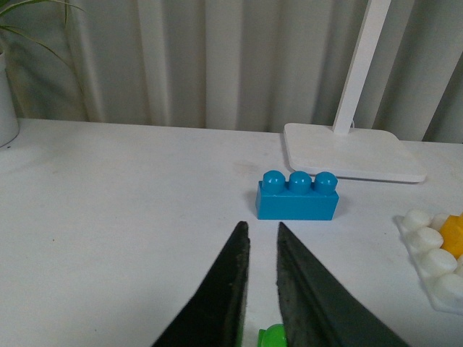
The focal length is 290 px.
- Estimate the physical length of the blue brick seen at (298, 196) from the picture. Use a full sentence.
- Physically, the blue brick seen at (298, 196) is about 10.0 centimetres in length.
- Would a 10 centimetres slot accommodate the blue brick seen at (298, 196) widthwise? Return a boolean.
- True
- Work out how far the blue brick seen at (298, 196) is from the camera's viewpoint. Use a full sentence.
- The z-distance from the camera to the blue brick seen at (298, 196) is 35.0 centimetres.
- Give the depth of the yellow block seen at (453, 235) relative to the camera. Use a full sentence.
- By my estimate, the yellow block seen at (453, 235) is 31.5 centimetres from the camera.
